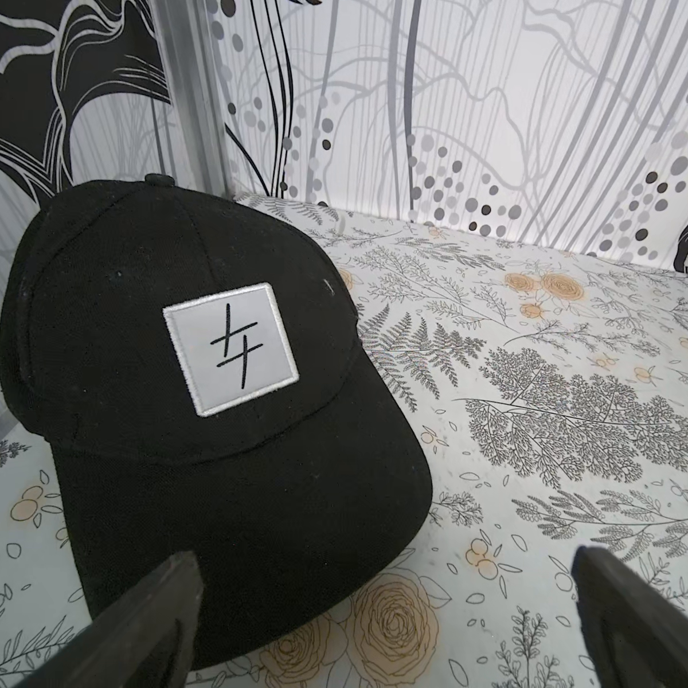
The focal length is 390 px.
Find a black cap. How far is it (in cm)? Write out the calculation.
Position in the image: (229, 436)
Opposite edges: (116, 181), (294, 627)
Span in the image = sqrt((294 - 116)^2 + (627 - 181)^2) = 480 px
Real span: about 21.3 cm
Depth = focal length * real span / span in the image = 390 * 21.3 / 480 = 17.3 cm
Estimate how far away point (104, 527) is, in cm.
16.7
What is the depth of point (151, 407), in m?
0.171
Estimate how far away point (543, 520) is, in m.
0.207
